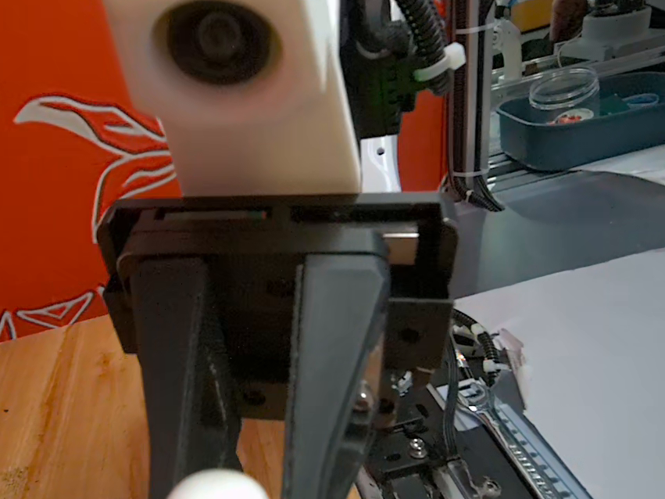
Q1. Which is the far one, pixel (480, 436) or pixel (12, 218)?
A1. Pixel (12, 218) is more distant.

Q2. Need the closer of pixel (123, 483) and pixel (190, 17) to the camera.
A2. The closer one is pixel (190, 17).

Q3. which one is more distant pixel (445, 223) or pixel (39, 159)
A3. Pixel (39, 159) is further.

